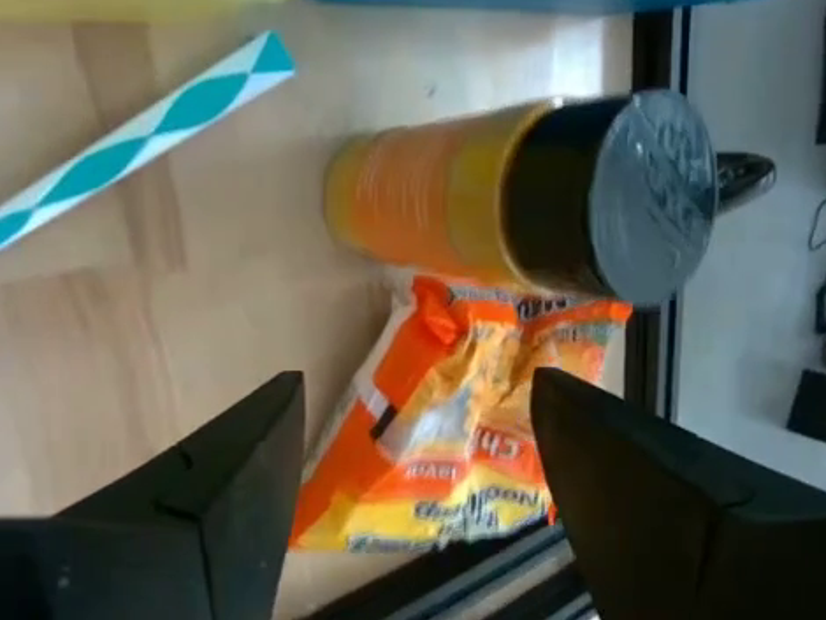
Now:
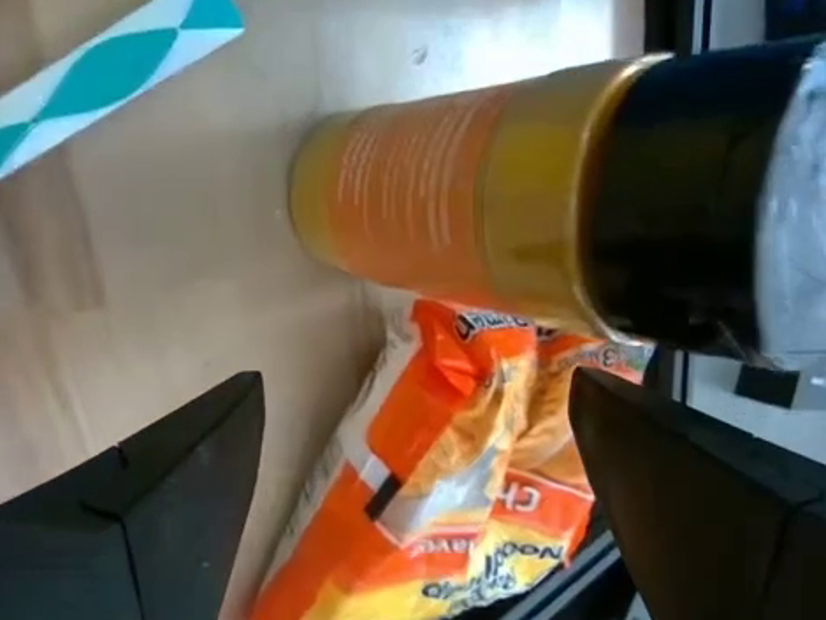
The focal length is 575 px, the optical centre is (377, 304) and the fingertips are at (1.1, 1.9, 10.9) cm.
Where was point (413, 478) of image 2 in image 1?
[406, 408]
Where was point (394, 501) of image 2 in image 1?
[391, 426]
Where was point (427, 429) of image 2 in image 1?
[417, 369]
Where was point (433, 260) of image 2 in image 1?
[420, 242]
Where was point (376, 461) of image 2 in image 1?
[379, 395]
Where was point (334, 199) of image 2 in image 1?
[355, 196]
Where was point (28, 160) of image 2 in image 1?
[145, 162]
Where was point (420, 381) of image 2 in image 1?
[413, 333]
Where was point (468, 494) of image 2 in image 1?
[450, 426]
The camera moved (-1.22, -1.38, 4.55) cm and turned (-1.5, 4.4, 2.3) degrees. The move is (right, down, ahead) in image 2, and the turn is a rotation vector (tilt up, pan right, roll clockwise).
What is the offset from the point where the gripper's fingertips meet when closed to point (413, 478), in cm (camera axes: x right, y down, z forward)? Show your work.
In image 1: (406, 408)
Lens distortion: small
Without the rotation = (406, 408) rotated by (1.5, -4.4, -2.3) degrees = (366, 392)
Parallax in y = 392 - 478 = -86 px
Pixels from centre = 392 - 304 = 88 px
Depth = (focal length * move down - pixels from centre * move ahead) / parallax = (575 * (-1.38) - 88 * 4.55) / (-86) = (-793.5 - 400.4) / (-86) = -1193.9 / (-86) = 13.9 cm
Right of the camera = (x - centre x) * depth / focal length = (413 - 377) * 13.9 / 575 = 0.9 cm
Down from the camera = (y - centre y) * depth / focal length = (478 - 304) * 13.9 / 575 = 4.2 cm
From the fingertips = (right, down, depth) - fingertips = (0.9, 4.2, 13.9) - (1.1, 1.9, 10.9) = (-0.2, 2.3, 3.0) cm
Would closing now pinch that exact spot? no
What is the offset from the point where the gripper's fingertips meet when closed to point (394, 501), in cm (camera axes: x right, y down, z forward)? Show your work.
In image 1: (391, 426)
Lens distortion: small
Without the rotation = (391, 426) rotated by (1.5, -4.4, -2.3) degrees = (351, 411)
Parallax in y = 411 - 501 = -90 px
Pixels from centre = 411 - 304 = 107 px
Depth = (focal length * move down - pixels from centre * move ahead) / parallax = (575 * (-1.38) - 107 * 4.55) / (-90) = (-793.5 - 486.85) / (-90) = -1280.35 / (-90) = 14.2 cm
Right of the camera = (x - centre x) * depth / focal length = (394 - 377) * 14.2 / 575 = 0.4 cm
Down from the camera = (y - centre y) * depth / focal length = (501 - 304) * 14.2 / 575 = 4.9 cm
From the fingertips = (right, down, depth) - fingertips = (0.4, 4.9, 14.2) - (1.1, 1.9, 10.9) = (-0.7, 3.0, 3.3) cm
Would closing now pinch that exact spot? no
